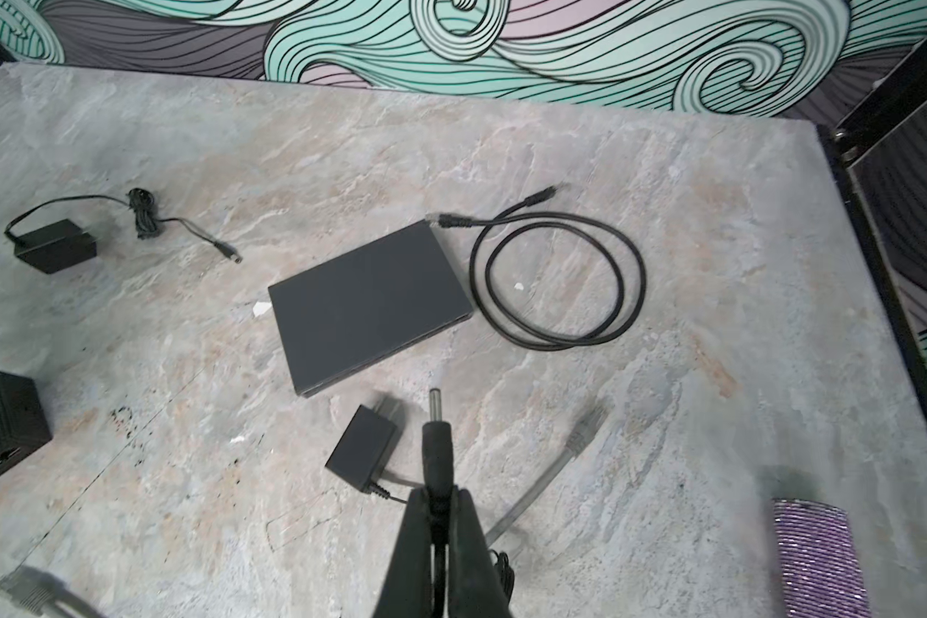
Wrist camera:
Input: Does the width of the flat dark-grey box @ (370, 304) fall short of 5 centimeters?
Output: no
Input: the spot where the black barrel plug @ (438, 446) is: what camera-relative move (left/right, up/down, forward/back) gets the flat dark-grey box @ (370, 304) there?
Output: right by 6 centimeters / down by 3 centimeters / back by 23 centimeters
